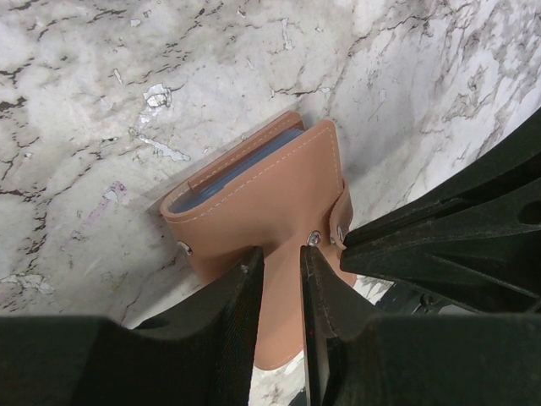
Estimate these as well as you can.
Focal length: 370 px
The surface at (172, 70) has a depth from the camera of 12 cm.
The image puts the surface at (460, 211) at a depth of 14 cm.
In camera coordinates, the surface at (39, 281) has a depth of 11 cm.
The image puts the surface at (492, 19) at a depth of 26 cm.
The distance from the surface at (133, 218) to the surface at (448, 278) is 13 cm.
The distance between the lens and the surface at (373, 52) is 18 cm.
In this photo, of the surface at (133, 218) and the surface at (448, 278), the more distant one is the surface at (448, 278).
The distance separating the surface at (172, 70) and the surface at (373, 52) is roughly 11 cm.
